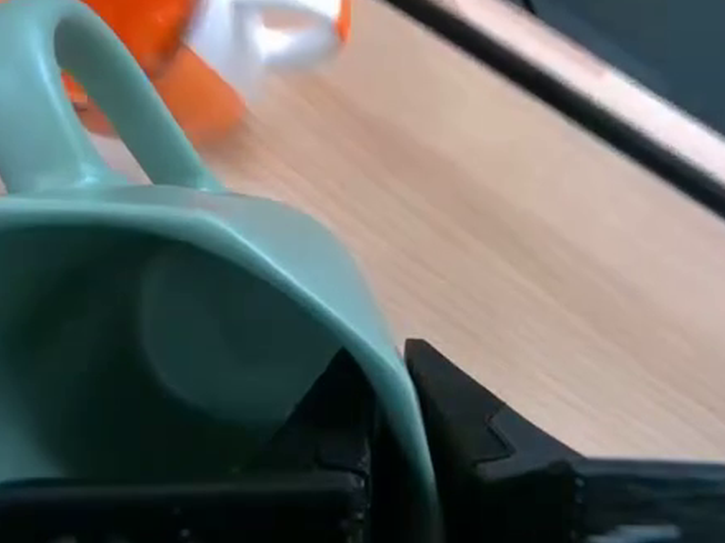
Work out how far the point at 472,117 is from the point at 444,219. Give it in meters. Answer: Straight-line distance, the point at 472,117 to the point at 444,219: 0.045 m.
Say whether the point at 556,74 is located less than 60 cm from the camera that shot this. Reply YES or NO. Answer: YES.
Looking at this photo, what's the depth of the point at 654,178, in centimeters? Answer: Relative to the camera, the point at 654,178 sits at a depth of 22.7 cm.
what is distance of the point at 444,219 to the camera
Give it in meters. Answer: Along the camera's viewing axis, the point at 444,219 is 0.235 m out.
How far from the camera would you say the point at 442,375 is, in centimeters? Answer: Relative to the camera, the point at 442,375 sits at a depth of 8.8 cm.
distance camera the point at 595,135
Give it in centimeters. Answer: Relative to the camera, the point at 595,135 sits at a depth of 23.0 cm.
